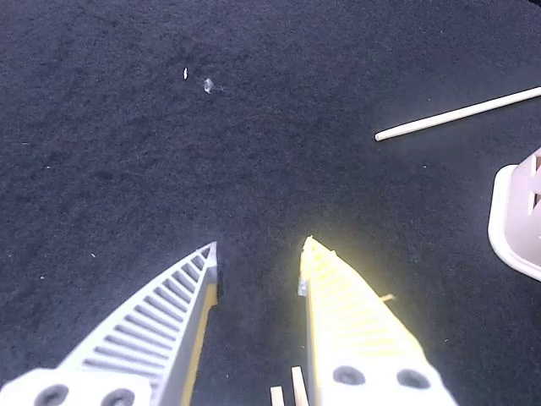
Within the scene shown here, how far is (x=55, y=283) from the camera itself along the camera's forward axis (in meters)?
0.165

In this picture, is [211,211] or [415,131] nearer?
[211,211]

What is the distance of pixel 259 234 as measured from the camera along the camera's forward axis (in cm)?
18.9

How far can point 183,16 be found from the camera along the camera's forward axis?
254 mm

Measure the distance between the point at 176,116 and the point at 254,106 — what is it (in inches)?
1.79

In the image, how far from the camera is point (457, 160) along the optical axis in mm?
232

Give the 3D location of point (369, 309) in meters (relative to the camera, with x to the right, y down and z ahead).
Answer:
(0.027, 0.028, 0.096)

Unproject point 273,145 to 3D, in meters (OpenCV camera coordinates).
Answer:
(0.007, -0.029, 0.216)

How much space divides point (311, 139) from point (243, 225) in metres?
0.068

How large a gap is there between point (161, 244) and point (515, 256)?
182 mm

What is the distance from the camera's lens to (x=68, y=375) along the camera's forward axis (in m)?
0.073

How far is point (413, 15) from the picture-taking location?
11.46 inches

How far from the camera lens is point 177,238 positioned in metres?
0.182

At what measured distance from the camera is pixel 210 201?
0.194 metres

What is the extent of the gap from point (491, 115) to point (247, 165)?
0.170m

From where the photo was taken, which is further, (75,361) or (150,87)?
(150,87)

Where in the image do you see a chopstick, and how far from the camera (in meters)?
[460, 112], 0.250 meters

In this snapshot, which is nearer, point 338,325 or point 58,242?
point 338,325
